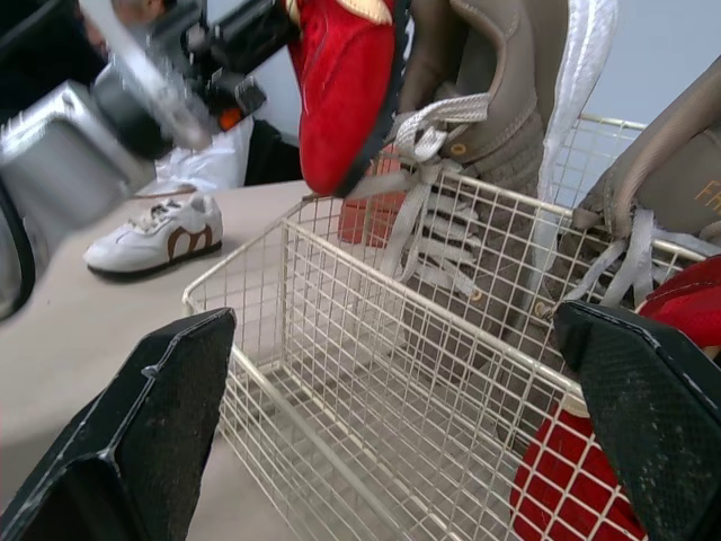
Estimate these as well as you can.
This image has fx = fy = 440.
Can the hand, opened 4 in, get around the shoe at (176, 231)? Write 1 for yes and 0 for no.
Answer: 1
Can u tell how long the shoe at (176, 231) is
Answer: 5.6 in.
